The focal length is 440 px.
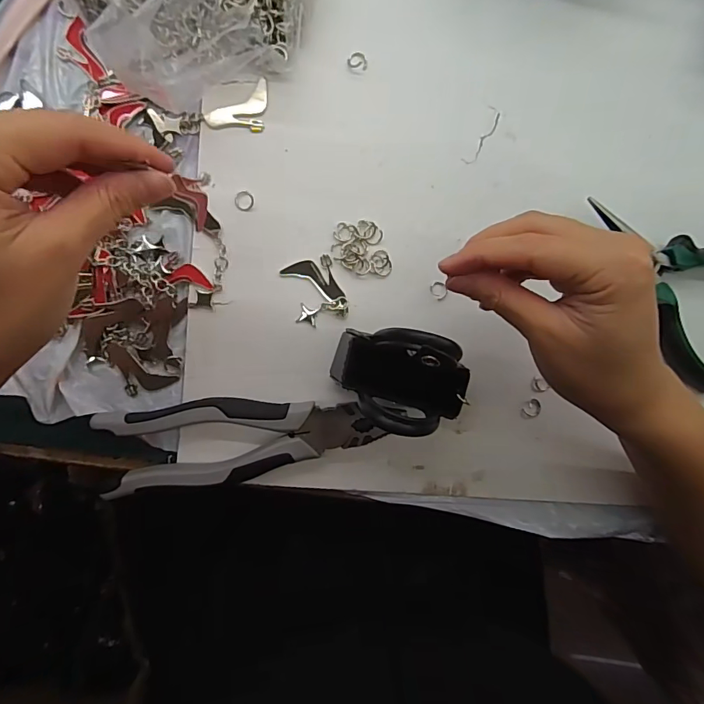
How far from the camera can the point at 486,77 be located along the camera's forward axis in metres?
0.30

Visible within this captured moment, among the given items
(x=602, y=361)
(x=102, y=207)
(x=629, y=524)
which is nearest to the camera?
(x=102, y=207)

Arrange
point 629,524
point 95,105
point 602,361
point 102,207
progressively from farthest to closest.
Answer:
point 629,524, point 95,105, point 602,361, point 102,207

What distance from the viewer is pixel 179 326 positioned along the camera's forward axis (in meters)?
0.29

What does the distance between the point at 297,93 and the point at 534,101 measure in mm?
162

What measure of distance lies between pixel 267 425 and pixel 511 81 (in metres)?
0.28

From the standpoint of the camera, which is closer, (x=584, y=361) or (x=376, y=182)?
(x=584, y=361)

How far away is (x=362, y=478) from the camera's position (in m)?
0.30

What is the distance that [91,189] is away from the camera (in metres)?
0.17

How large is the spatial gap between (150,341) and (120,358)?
0.072ft

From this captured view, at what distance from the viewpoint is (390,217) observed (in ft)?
0.98

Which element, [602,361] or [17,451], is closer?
[602,361]

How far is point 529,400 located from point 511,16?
26.1 centimetres

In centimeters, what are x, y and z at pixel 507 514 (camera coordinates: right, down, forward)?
(10.8, 11.2, 30.4)

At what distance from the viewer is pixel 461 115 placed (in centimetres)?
29.9

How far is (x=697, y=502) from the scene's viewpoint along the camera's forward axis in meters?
0.25

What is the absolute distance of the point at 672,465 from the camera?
241 mm

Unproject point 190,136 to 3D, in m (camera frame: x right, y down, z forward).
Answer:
(-0.105, -0.140, 0.287)

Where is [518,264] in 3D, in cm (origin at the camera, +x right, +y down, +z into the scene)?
(7.7, -4.0, 20.3)

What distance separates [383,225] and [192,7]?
0.17 m

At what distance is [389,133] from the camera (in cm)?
29.6

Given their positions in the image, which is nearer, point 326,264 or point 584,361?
point 584,361

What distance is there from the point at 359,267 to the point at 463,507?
18.1 cm
